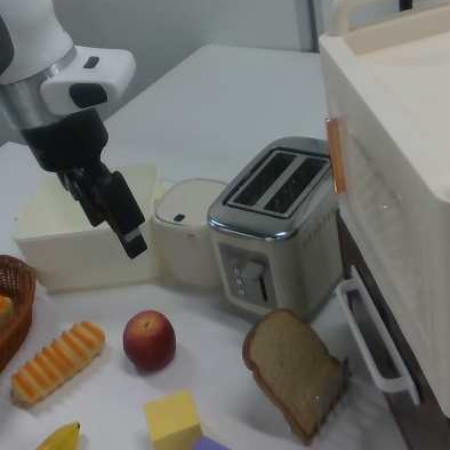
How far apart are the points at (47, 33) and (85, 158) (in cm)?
12.2
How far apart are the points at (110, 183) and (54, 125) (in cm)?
7.7
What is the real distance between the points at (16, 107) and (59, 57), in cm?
5.9
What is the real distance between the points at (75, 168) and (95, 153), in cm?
2.3
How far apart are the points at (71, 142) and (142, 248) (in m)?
0.13
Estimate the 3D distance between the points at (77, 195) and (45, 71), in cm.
18.2
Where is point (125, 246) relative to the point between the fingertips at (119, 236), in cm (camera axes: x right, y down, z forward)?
1.1, 0.4, -5.3
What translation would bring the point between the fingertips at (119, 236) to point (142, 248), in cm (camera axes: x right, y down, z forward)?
2.7, 0.7, -5.0
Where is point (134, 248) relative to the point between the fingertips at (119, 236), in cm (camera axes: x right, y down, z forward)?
2.0, 0.6, -5.5
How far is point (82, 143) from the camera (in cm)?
64.6
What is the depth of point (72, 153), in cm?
64.6
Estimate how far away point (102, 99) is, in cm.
60.6
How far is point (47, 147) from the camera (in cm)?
64.3
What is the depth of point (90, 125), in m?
0.65
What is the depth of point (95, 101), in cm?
60.8
